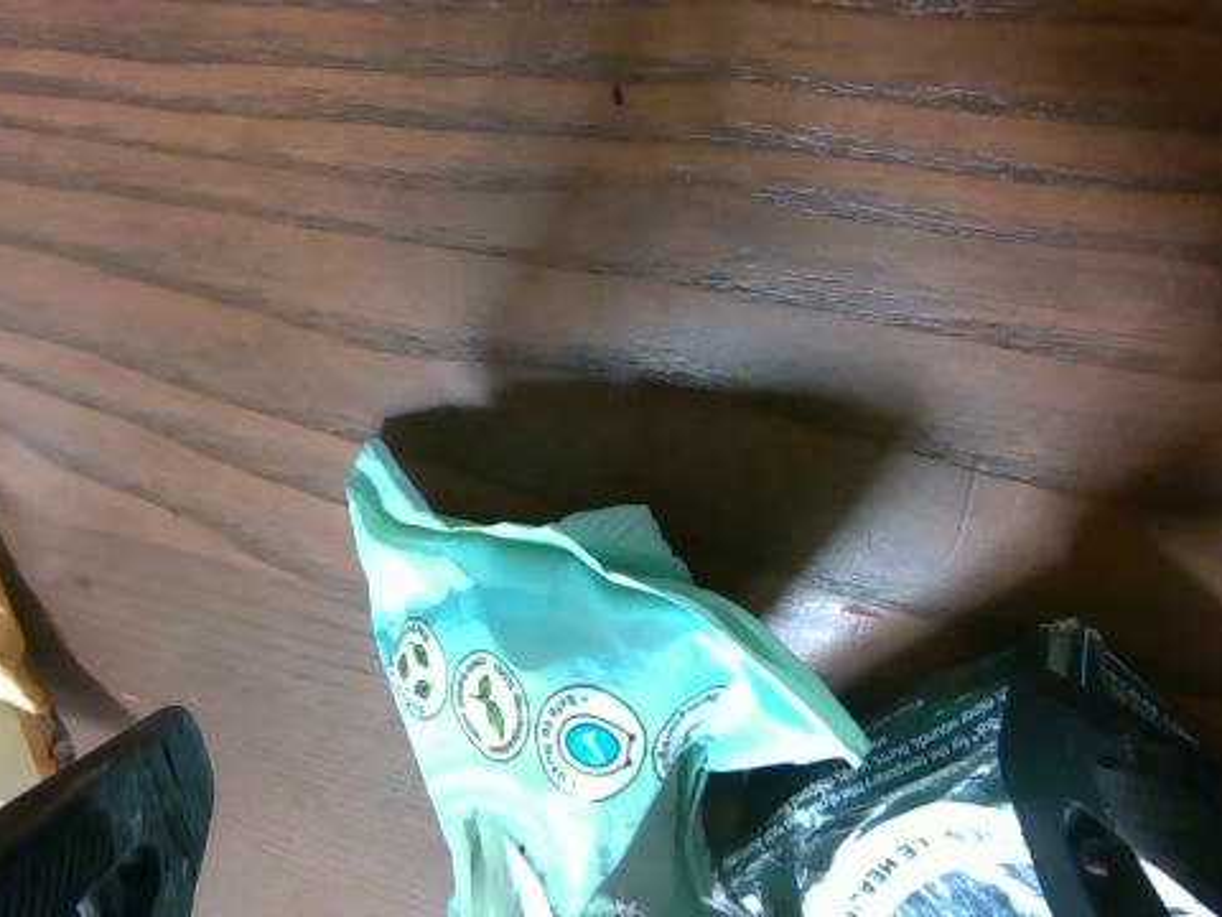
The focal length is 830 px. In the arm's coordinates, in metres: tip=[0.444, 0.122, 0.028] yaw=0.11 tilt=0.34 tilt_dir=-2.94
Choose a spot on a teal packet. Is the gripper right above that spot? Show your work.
Teal packet: at (591, 683)
Where the gripper would land: (593, 726)
Error right in the picture ~ -0.001 m
Error up in the picture ~ 0.005 m
Picture right, in the arm's axes = (cos(yaw), sin(yaw)) = (cos(0.11), sin(0.11)) = (0.994, 0.110)
Picture up, in the arm's axes = (-sin(yaw), cos(yaw)) = (-0.110, 0.994)
Move = error right * picture right + error up * picture up = -0.001 * (0.994, 0.110) + 0.005 * (-0.110, 0.994) = (-0.002, 0.005) m
Target = tip + move = (0.444, 0.122) + (-0.002, 0.005) = (0.442, 0.127) m
Distance to move = sqrt((-0.002)**2 + 0.005**2) = 0.005 m
Lined up (within 0.02 m)? 0.005 < 0.02, so yes
